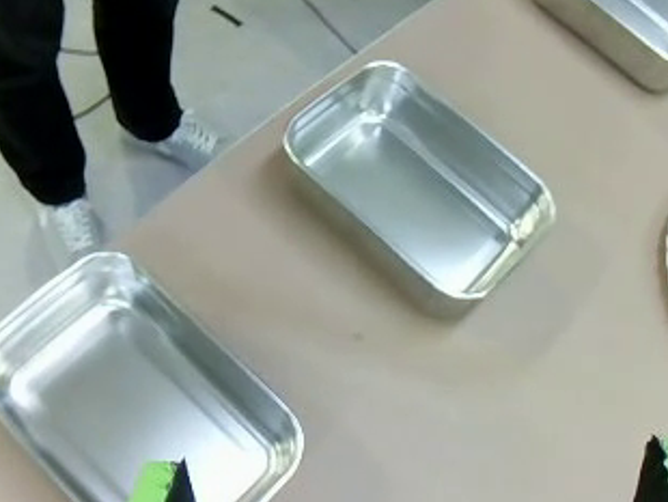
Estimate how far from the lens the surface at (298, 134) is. About 54.8 cm.
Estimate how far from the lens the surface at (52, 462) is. About 43.0 cm.
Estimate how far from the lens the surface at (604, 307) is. About 58.6 cm.
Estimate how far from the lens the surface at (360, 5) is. About 190.5 cm.
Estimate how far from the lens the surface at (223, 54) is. About 176.6 cm.
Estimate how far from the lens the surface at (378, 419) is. About 51.5 cm.
